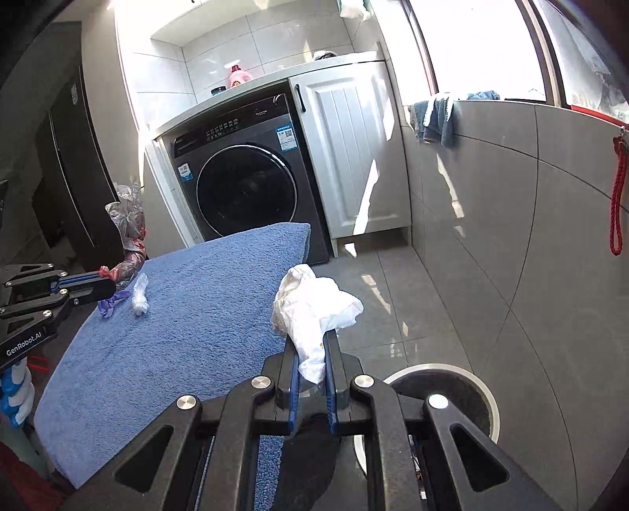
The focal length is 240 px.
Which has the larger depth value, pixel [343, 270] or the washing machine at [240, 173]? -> Pixel [343, 270].
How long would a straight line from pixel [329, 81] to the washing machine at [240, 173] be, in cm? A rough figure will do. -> 54 cm.
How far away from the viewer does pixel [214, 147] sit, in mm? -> 880 mm.
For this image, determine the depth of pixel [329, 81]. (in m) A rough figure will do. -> 0.73 m.
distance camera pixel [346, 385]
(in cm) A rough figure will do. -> 7 cm.
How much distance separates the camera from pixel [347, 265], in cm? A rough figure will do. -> 116 cm.
